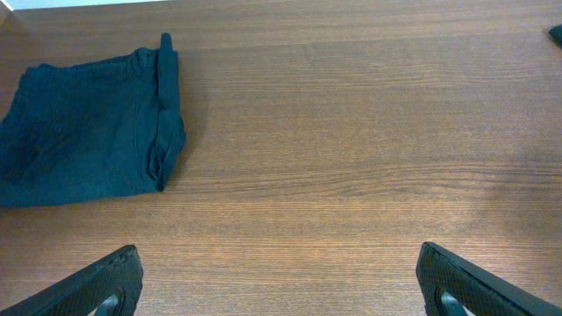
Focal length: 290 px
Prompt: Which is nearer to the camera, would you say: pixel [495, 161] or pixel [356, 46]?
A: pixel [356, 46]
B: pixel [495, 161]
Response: B

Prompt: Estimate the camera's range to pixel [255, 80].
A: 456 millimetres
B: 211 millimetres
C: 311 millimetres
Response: A

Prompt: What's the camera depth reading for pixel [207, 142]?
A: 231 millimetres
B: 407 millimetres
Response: B

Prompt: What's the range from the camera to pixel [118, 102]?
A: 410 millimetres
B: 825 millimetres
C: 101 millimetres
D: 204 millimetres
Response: A

